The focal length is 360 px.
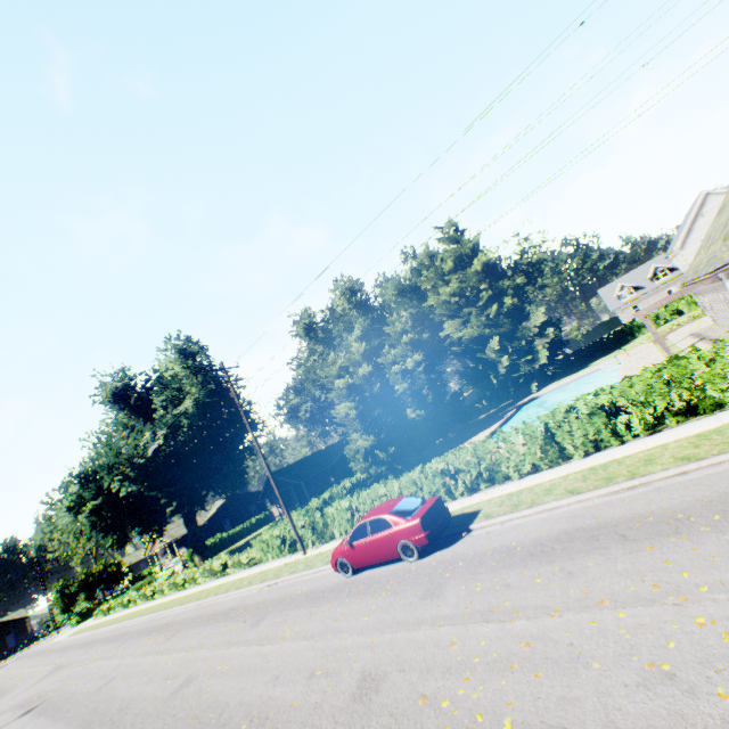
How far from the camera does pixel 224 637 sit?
13.3 meters

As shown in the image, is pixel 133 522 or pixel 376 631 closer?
pixel 376 631

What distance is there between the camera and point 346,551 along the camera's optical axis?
1270cm

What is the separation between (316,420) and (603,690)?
51.6 metres

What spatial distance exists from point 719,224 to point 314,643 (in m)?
27.4

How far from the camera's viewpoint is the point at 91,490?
1352 inches

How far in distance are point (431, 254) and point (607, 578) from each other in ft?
155

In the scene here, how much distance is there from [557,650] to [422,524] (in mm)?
5947

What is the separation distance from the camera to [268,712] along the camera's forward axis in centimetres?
733

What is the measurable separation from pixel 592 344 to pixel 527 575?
158 feet

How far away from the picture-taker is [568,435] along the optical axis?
12.2 meters

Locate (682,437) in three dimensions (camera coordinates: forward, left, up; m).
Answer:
(9.66, -8.44, -1.95)

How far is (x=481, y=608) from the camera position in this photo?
7059 millimetres

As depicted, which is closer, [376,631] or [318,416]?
[376,631]

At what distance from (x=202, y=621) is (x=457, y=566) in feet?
48.6

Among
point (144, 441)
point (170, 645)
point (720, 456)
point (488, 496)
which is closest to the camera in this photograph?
point (720, 456)

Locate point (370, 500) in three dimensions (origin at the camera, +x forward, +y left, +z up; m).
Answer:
(17.69, -0.30, -6.61)

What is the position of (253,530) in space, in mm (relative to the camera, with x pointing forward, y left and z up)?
(53844, 16406, -24482)

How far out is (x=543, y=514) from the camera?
9.77 m

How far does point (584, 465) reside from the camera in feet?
37.4

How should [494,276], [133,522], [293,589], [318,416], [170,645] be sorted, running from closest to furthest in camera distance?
1. [293,589]
2. [170,645]
3. [133,522]
4. [494,276]
5. [318,416]

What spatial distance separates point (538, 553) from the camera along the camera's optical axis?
314 inches

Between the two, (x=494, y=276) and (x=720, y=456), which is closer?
(x=720, y=456)
